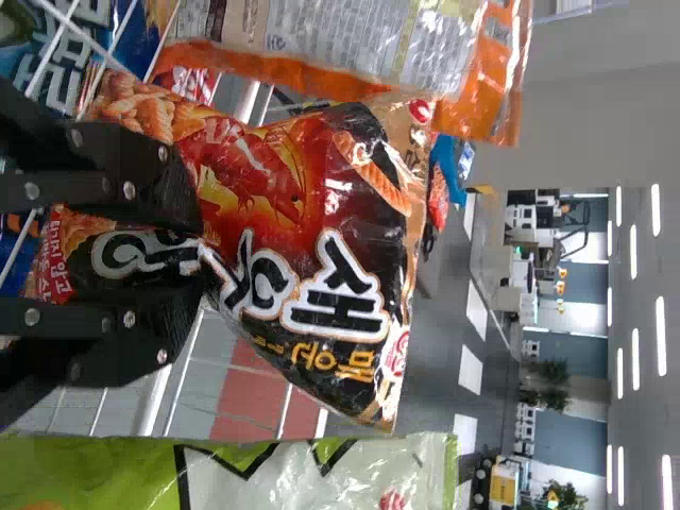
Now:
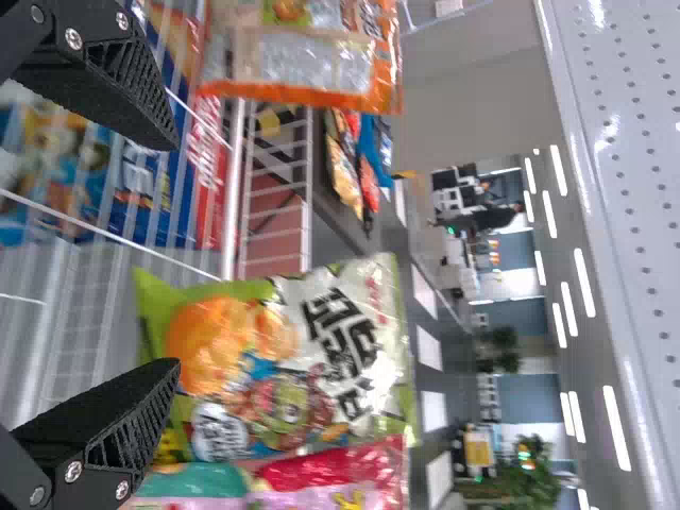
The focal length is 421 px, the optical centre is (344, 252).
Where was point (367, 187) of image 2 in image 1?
[435, 201]
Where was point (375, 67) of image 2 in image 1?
[479, 52]
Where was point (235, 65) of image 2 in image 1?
[225, 16]
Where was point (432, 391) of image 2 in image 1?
[466, 415]
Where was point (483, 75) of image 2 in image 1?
[600, 89]
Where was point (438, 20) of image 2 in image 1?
[557, 16]
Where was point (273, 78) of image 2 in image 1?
[289, 47]
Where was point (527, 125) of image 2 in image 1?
[641, 155]
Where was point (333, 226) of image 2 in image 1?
hidden
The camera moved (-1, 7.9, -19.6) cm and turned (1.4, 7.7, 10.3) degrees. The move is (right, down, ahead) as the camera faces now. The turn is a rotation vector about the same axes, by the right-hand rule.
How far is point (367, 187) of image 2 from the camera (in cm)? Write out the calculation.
Match in image 1: (435, 201)
Lens distortion: small
With the camera's turn undone = (435, 201) rotated by (-1.4, -7.7, -10.3) degrees = (368, 202)
Parallax in y = 202 − 187 = 15 px
Pixels from centre = 202 − 252 = -50 px
Depth = (focal length × move down − pixels from centre × move ahead) / parallax = (421 × 7.9 − (-50) × (-19.6)) / 15 = (3325.9 − 980) / 15 = 2345.9 / 15 = 156.4 cm
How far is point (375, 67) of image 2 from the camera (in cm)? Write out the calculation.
Match in image 1: (479, 52)
Lens distortion: small
With the camera's turn undone = (479, 52) rotated by (-1.4, -7.7, -10.3) degrees = (383, 55)
Parallax in y = 55 − 67 = -12 px
Pixels from centre = 55 − 252 = -197 px
Depth = (focal length × move down − pixels from centre × move ahead) / parallax = (421 × 7.9 − (-197) × (-19.6)) / (-12) = (3325.9 − 3861.2) / (-12) = -535.3 / (-12) = 44.6 cm
